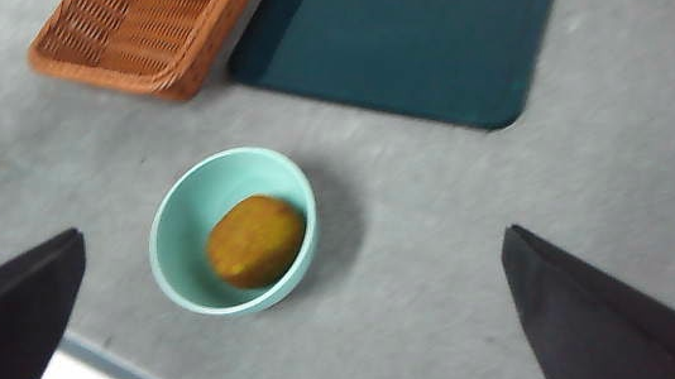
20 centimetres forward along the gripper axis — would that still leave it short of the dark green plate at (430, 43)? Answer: yep
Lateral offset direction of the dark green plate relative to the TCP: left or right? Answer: right
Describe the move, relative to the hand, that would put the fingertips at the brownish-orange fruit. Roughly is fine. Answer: left: 3 centimetres / down: 16 centimetres / forward: 23 centimetres
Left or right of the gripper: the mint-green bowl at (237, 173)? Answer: left
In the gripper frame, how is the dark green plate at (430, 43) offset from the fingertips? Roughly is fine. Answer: right: 12 centimetres / down: 5 centimetres / forward: 37 centimetres
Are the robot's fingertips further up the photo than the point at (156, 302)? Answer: yep
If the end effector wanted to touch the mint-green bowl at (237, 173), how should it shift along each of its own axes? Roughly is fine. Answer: left: 4 centimetres / down: 13 centimetres / forward: 28 centimetres
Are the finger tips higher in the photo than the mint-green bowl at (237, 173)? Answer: nope
